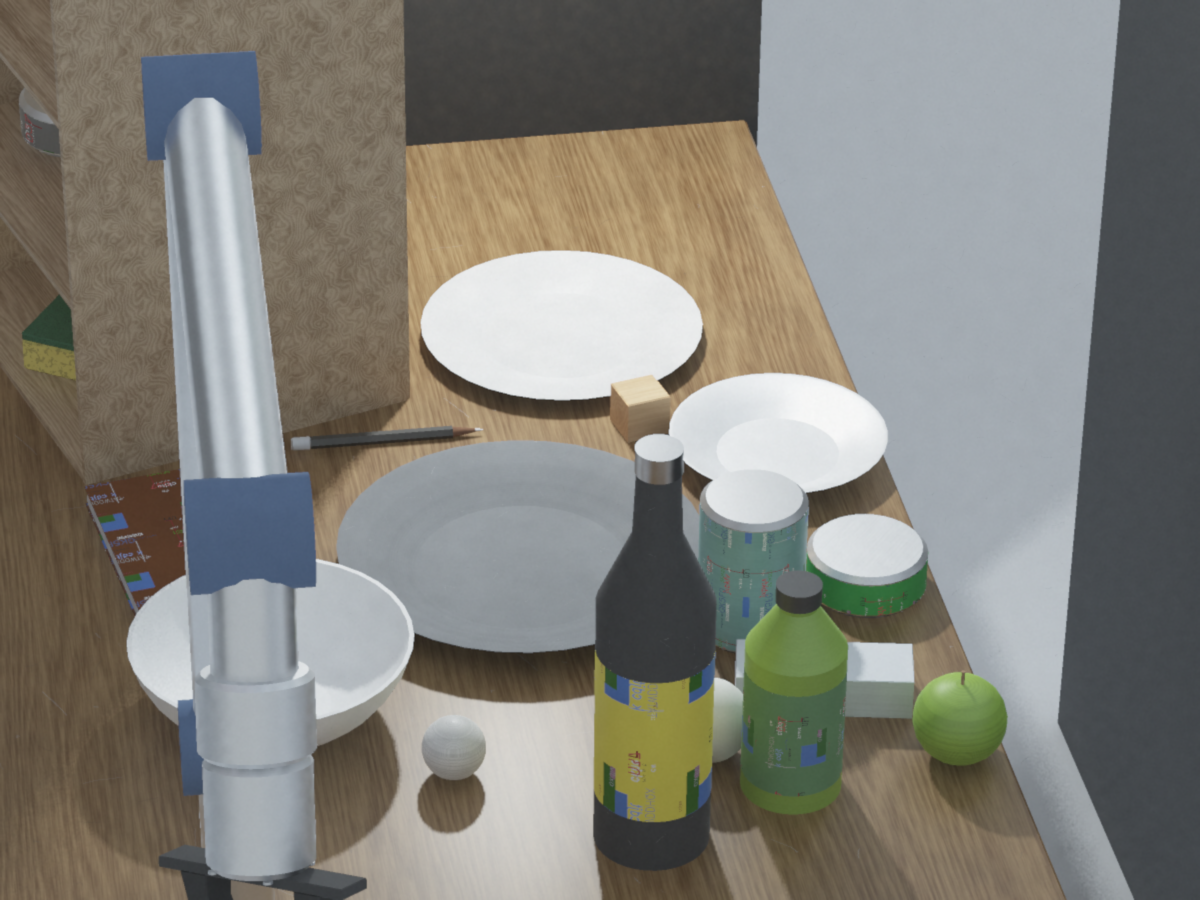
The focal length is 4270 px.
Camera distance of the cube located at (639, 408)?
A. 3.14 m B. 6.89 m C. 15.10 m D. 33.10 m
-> A.
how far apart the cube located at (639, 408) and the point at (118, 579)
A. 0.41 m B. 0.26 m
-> A.
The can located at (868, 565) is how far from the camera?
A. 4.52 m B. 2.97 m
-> B.
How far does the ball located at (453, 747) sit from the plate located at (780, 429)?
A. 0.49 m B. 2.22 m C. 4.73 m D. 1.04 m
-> A.
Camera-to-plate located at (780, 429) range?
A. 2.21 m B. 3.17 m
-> B.
